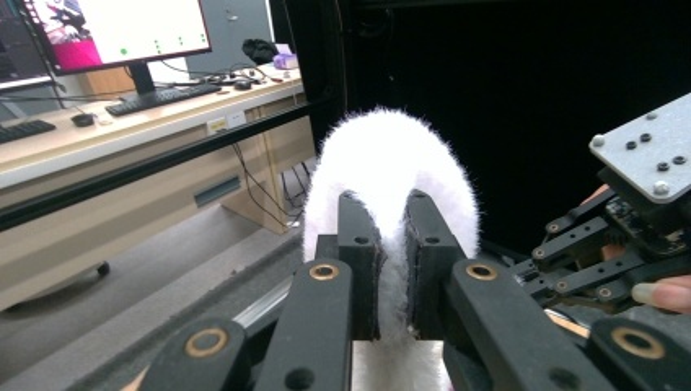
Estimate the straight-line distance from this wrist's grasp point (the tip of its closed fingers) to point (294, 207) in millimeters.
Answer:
1946

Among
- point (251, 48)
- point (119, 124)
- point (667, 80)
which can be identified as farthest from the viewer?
point (251, 48)

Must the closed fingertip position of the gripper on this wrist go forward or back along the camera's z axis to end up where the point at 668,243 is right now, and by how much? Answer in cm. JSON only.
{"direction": "forward", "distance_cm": 8.4}

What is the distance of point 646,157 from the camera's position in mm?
182

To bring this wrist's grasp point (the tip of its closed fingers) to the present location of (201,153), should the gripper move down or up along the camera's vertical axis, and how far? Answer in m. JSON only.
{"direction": "up", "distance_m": 0.130}

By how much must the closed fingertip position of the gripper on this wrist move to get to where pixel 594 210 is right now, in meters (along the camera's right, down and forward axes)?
(0.159, 0.003, 0.125)

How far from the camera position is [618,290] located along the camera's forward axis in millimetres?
203

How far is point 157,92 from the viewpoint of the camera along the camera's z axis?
1.539 m

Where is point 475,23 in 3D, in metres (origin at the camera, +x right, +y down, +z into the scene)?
(0.427, -0.571, 1.165)

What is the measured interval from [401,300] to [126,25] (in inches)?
66.01

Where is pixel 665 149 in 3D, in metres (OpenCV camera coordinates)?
(0.163, -0.024, 0.179)

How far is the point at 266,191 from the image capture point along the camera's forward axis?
1731mm

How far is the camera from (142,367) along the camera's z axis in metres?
1.196

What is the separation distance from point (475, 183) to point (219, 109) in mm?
1062

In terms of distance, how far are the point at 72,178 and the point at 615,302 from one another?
129.6cm

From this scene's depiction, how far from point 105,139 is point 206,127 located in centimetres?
33.7

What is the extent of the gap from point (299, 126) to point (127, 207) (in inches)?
33.51

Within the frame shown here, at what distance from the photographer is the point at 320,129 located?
4.773ft

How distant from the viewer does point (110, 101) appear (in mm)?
1439

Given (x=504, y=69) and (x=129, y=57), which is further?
(x=129, y=57)

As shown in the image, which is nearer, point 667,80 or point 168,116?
point 667,80

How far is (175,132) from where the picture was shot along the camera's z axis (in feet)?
4.070

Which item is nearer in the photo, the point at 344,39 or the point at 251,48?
the point at 344,39

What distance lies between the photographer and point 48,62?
1211 mm

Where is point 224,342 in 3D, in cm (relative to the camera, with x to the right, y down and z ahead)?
(-1.9, 2.3, 5.4)

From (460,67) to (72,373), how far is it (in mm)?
1717

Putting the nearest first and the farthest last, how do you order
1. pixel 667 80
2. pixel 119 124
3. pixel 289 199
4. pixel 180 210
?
1. pixel 667 80
2. pixel 119 124
3. pixel 180 210
4. pixel 289 199
